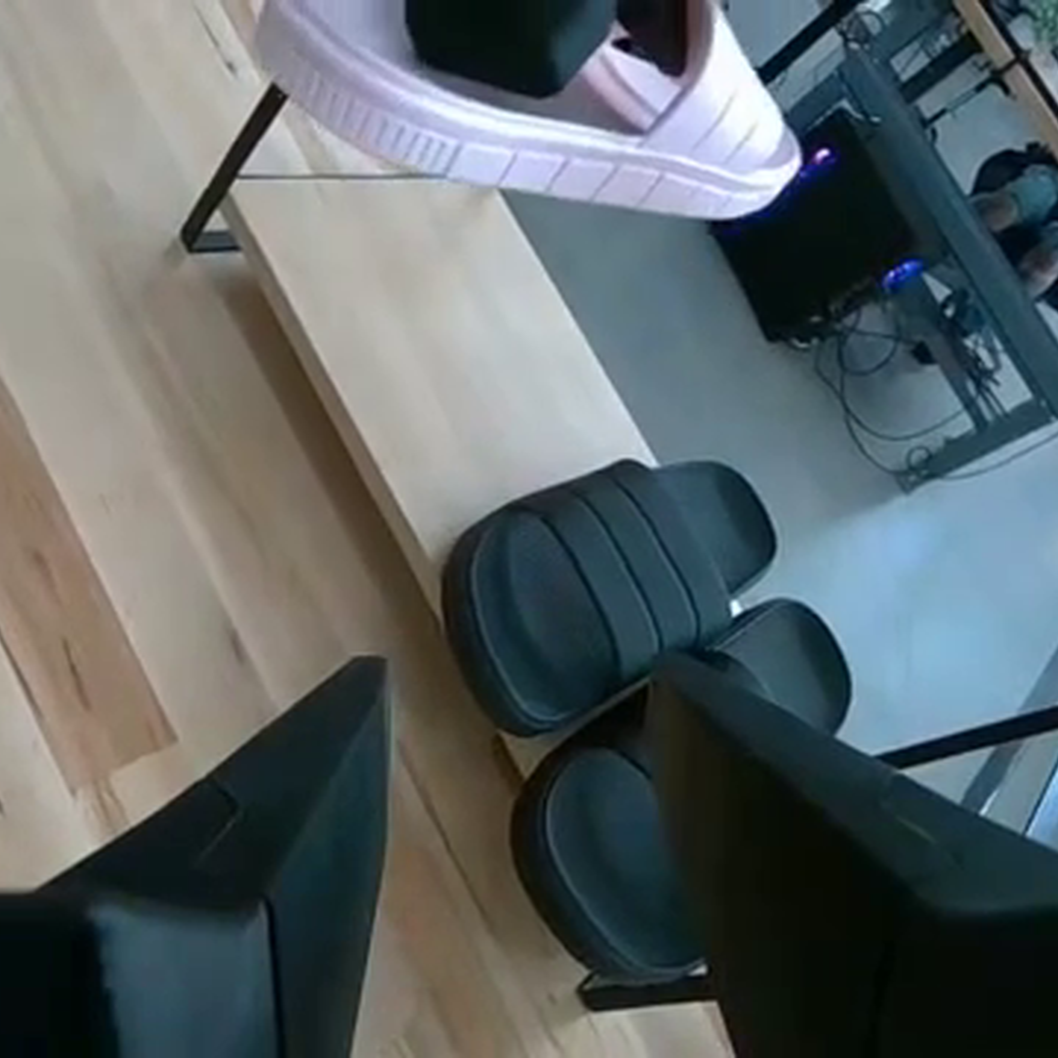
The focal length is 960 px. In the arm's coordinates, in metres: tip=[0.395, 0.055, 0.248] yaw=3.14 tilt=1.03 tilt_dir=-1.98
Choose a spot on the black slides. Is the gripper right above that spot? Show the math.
Black slides: at (615, 589)
Where the gripper would land: (17, 950)
Gap right in the image ≈ 0.187 m
Gap up in the image ≈ 0.143 m
Image right, in the arm's axes = (cos(yaw), sin(yaw)) = (cos(3.14), sin(3.14)) = (-1.000, 0.002)
Image up, in the arm's axes = (-sin(yaw), cos(yaw)) = (-0.002, -1.000)
Move = gap right × image right + gap up × image up = 0.187 × (-1.000, 0.002) + 0.143 × (-0.002, -1.000) = (-0.187, -0.143) m
New position = tip + move = (0.395, 0.055) + (-0.187, -0.143) = (0.208, -0.088) m
Distance to move = √((-0.187)² + (-0.143)²) = 0.235 m
Lined up (within 0.02 m)? 0.235 ≥ 0.02, so no
